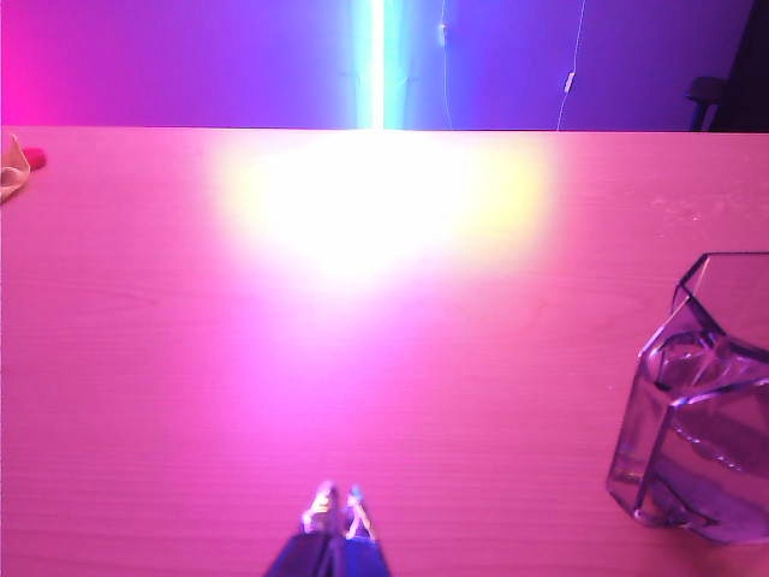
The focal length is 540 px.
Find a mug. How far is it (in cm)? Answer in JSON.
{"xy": [703, 403], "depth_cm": 17.6}
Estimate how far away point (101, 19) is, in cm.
164.3
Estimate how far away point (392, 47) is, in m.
1.702
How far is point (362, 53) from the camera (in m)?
1.711
